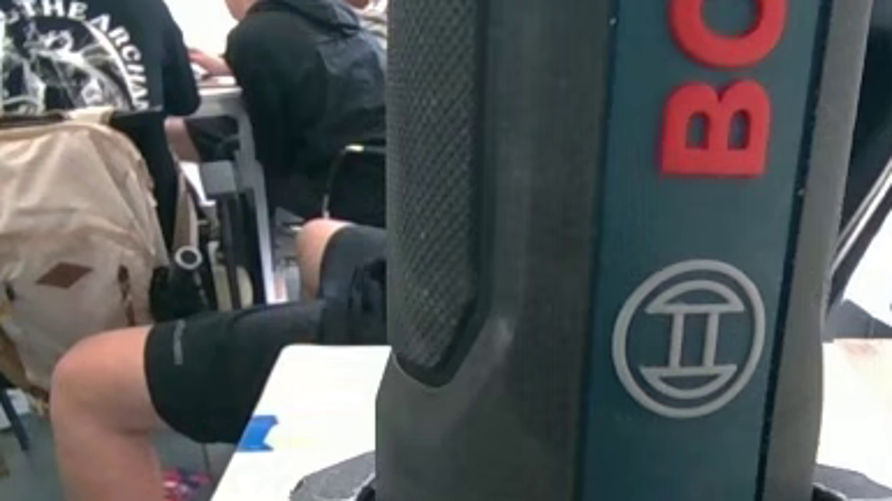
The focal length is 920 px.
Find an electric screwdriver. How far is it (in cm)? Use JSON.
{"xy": [631, 22], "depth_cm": 5.8}
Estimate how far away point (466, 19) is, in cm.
6.0
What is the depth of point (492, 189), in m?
0.061
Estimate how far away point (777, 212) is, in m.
0.062
